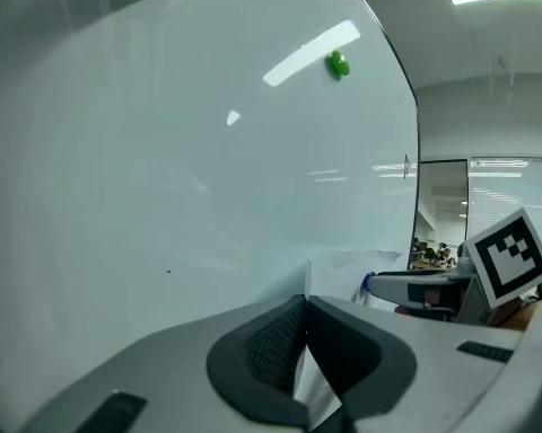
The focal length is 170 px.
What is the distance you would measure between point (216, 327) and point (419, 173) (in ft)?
1.926

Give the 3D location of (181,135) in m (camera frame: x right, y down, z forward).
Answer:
(-0.044, -0.038, 0.075)

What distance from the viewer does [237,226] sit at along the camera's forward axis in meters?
0.096

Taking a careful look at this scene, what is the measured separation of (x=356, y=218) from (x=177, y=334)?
0.576ft

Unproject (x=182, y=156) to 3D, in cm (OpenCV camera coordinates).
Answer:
(-4.3, -2.8, 7.7)

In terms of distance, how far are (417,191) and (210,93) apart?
526 mm

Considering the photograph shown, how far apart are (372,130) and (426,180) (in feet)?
10.940

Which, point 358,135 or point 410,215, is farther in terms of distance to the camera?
point 410,215

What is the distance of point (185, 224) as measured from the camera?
8.1 cm

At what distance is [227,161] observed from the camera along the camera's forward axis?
3.53 inches

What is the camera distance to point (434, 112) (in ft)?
5.194

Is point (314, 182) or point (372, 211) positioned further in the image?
point (372, 211)

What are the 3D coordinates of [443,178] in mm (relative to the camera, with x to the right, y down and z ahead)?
(2794, -639, 1898)

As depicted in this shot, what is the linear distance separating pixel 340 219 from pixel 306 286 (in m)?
0.069

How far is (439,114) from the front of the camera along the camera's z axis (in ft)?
4.971

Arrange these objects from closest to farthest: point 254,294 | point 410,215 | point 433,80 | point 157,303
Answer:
point 157,303 < point 254,294 < point 410,215 < point 433,80

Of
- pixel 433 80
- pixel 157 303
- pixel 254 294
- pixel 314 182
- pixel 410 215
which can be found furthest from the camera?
pixel 433 80

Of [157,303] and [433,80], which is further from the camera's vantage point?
[433,80]

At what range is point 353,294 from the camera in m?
0.180

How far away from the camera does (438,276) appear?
121 mm

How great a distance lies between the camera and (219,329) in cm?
7.0

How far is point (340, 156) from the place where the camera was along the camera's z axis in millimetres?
144
